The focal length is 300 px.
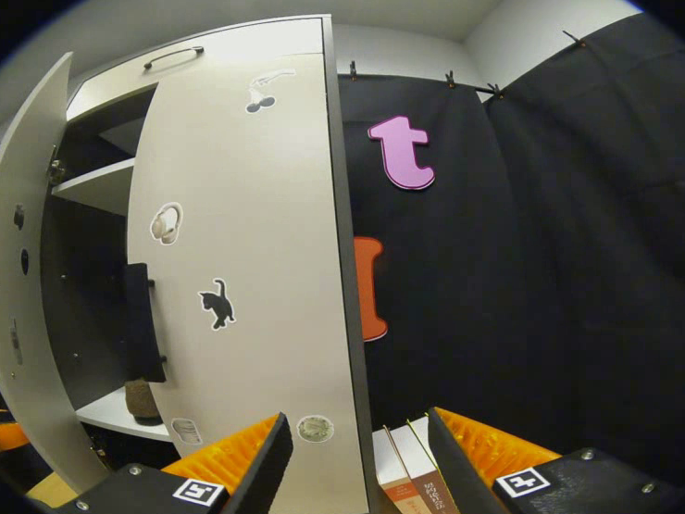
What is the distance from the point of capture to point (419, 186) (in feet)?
2.618

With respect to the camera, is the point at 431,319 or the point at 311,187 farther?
the point at 431,319

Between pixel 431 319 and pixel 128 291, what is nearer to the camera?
pixel 128 291

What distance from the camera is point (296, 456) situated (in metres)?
0.275

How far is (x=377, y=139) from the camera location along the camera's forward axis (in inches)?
32.03

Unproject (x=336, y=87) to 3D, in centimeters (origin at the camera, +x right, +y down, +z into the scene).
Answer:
(-1.0, -25.7, 33.3)

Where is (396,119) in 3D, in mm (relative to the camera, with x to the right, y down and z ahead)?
(167, -499, 830)

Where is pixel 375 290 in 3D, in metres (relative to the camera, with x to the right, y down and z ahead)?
(0.083, 0.095, 0.735)

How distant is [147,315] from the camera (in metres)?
0.241

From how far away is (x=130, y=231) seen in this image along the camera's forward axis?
11.10 inches

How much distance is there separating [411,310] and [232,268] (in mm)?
555

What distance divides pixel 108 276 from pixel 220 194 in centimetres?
45.4

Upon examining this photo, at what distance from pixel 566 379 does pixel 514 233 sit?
20.90 inches

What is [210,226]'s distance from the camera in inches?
11.52

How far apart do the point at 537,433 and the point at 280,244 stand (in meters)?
0.970

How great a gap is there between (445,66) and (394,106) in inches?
41.70

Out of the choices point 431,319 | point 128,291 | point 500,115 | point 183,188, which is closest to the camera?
point 128,291

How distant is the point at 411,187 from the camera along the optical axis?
0.793 metres

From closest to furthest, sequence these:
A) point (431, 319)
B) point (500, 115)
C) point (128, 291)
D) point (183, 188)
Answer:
point (128, 291), point (183, 188), point (431, 319), point (500, 115)

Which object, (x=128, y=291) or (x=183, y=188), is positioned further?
(x=183, y=188)

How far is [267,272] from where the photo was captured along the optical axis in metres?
0.294

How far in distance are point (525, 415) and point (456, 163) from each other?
94.5cm

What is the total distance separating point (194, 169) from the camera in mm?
298
